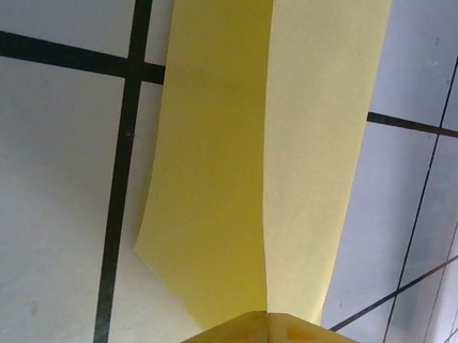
> How far forward of the tool tip is the yellow paper at pixel [283, 2], along the tool axis?
The yellow paper at pixel [283, 2]: 1.6 inches.
> For a straight-on approach to the yellow paper at pixel [283, 2], what lateral and vertical repositioning does the gripper need first?
You'd go 0.2 inches to the right and 2.6 inches up.
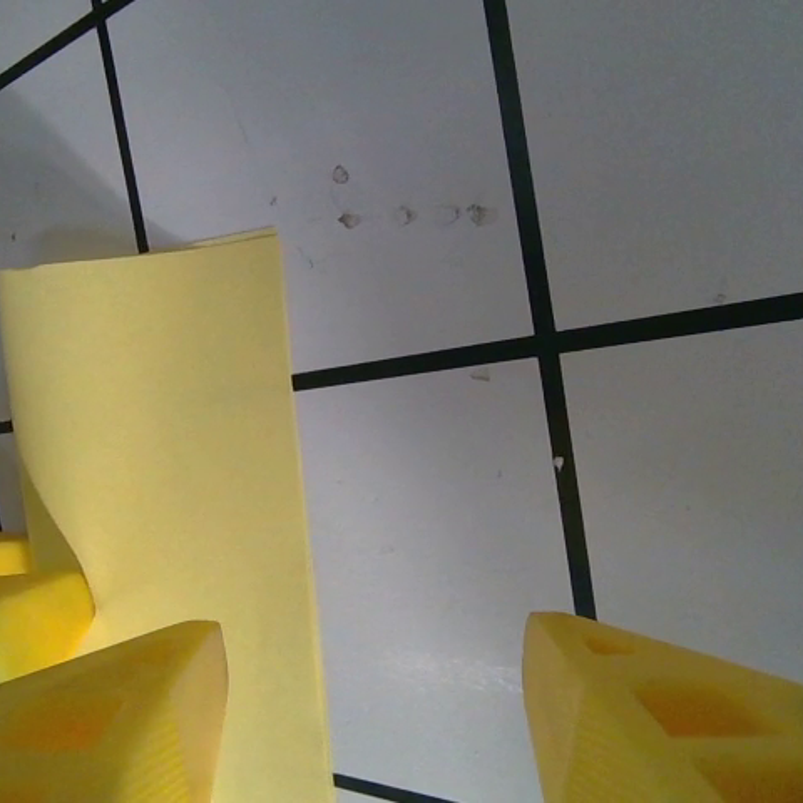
> How far forward of the tool tip is the yellow paper at pixel [149, 360], along the tool axis?
The yellow paper at pixel [149, 360]: 3.7 inches.
> For a straight-on approach to the yellow paper at pixel [149, 360], what lateral and vertical repositioning does the gripper need first?
You'd go 2.3 inches to the left and 0.2 inches up.
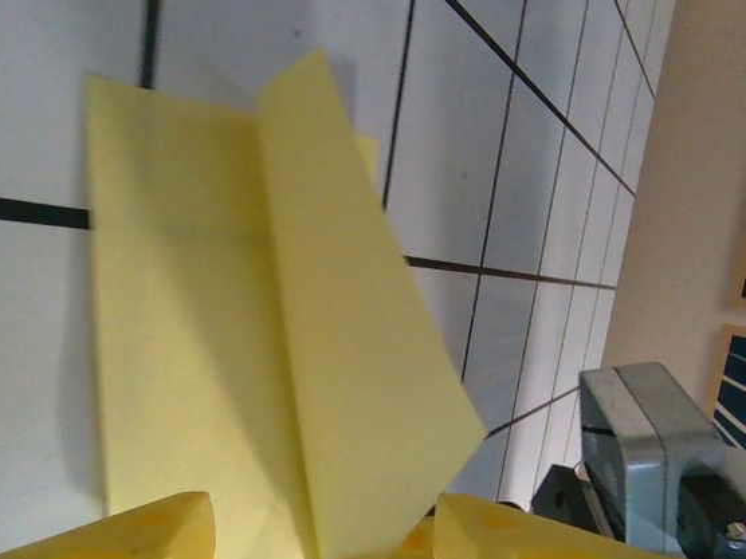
> How far forward of the tool tip is the paper at pixel [199, 341], along the tool axis?
The paper at pixel [199, 341]: 2.0 inches.
> For a straight-on approach to the paper at pixel [199, 341], what lateral and vertical repositioning does the gripper need first?
You'd go 1.2 inches to the left and 0.3 inches up.
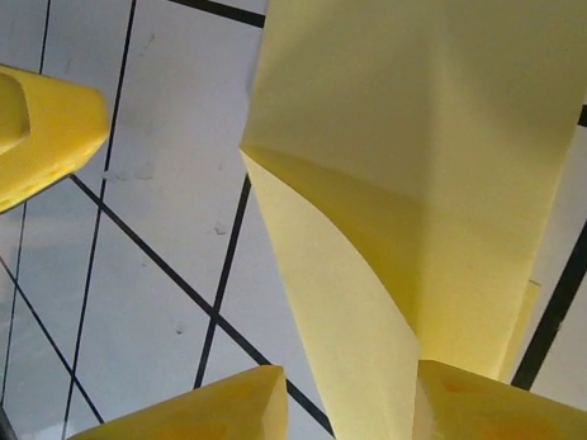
> How far forward of the tool tip is the pale-yellow paper sheet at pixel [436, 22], along the tool axis?
The pale-yellow paper sheet: 2.1 inches.
> For a straight-on approach to the pale-yellow paper sheet, what lateral and vertical repositioning does the gripper need first?
You'd go 0.9 inches to the right and 2.3 inches up.
